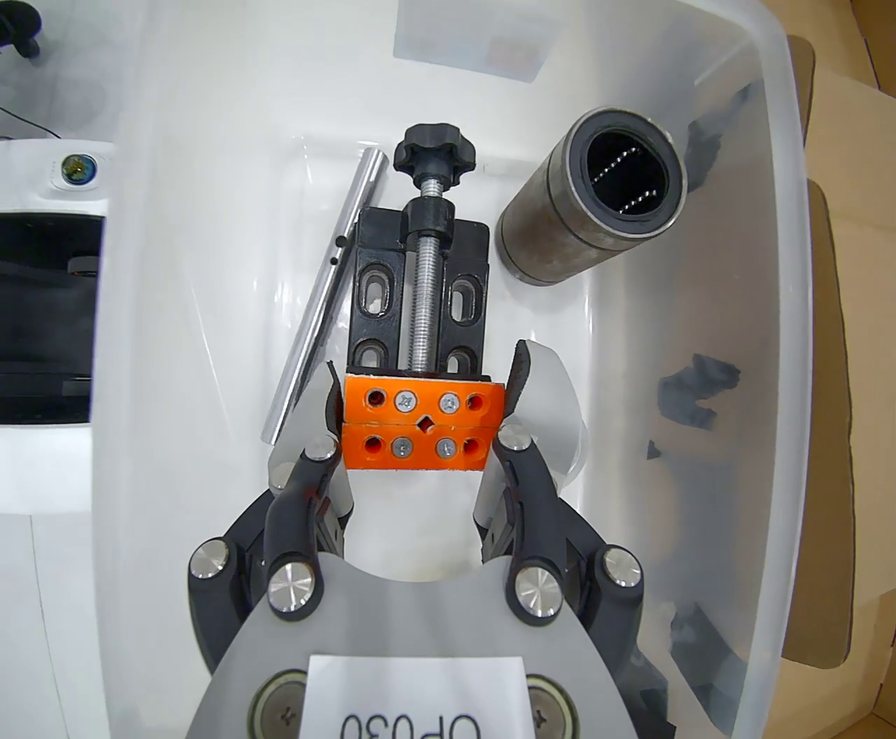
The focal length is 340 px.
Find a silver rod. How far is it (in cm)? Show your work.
Location: (325, 292)
Edges: (272, 443), (378, 149)
Size in the image = √((378 - 272)² + (443 - 149)²) = 313 px
Actual size ≈ 16.0 cm
Distance = focal length × actual size / size in the image = 340 × 16.0 / 313 = 17.4 cm
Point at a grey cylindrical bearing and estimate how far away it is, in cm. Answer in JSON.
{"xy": [590, 199], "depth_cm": 11.6}
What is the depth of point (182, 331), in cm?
16.6
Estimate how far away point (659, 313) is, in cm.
15.1
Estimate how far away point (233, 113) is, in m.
0.168
